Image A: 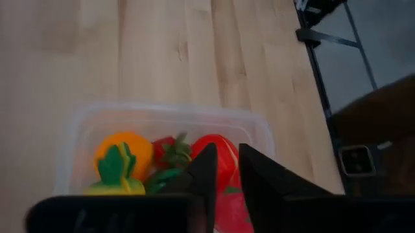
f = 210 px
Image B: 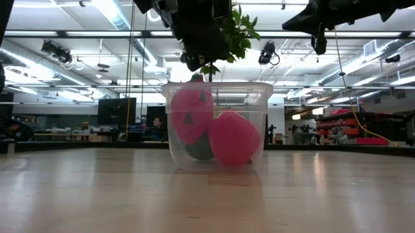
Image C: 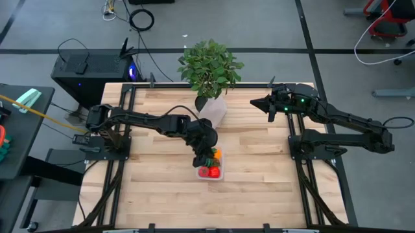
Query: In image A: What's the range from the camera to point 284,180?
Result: 2.6 inches
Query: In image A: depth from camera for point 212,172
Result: 2.9 inches
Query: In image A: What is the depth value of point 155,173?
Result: 7.8 inches
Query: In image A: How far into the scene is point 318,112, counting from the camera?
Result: 15.4 inches
